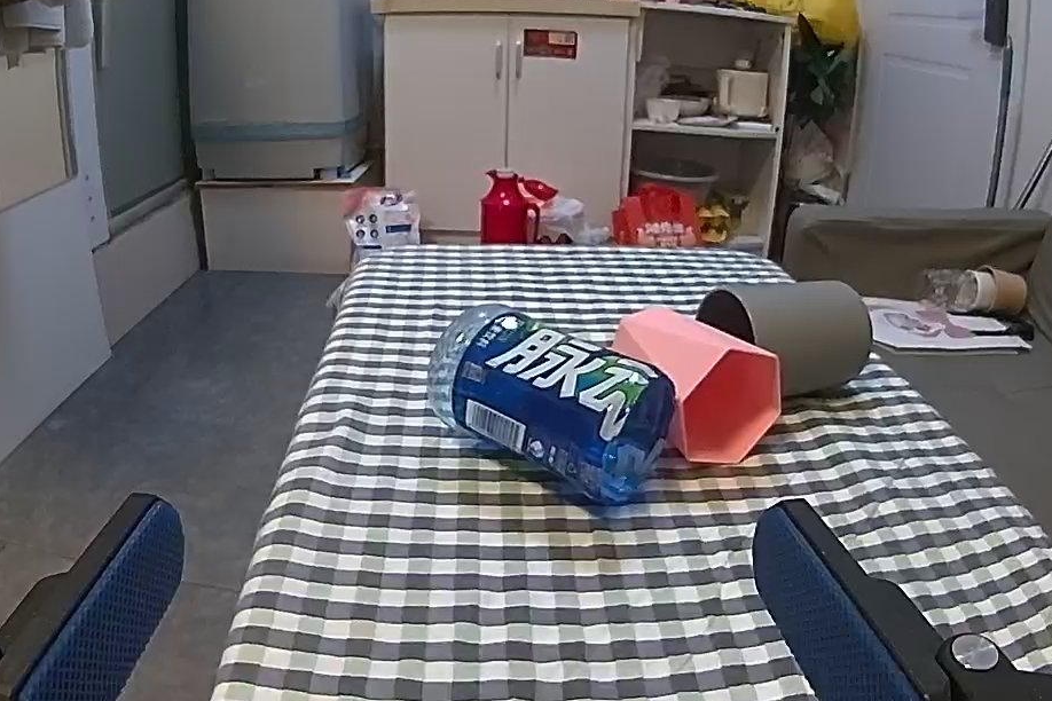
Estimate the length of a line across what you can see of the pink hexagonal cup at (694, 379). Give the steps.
Physical size ≈ 6.0 cm
Endpoints: (670, 436), (717, 329)
Size in the image = √((717 − 670)² + (436 − 329)²) = 117 px
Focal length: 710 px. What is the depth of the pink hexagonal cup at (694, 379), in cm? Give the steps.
Depth = focal length × physical size ÷ size in the image = 710 × 6.0 ÷ 117 = 36.4 cm
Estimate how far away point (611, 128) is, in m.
1.941
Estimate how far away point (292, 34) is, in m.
1.807
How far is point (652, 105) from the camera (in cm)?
203.9
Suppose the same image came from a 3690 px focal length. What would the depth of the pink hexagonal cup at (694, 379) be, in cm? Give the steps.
Depth = focal length × physical size ÷ size in the image = 3690 × 6.0 ÷ 117 = 189.2 cm
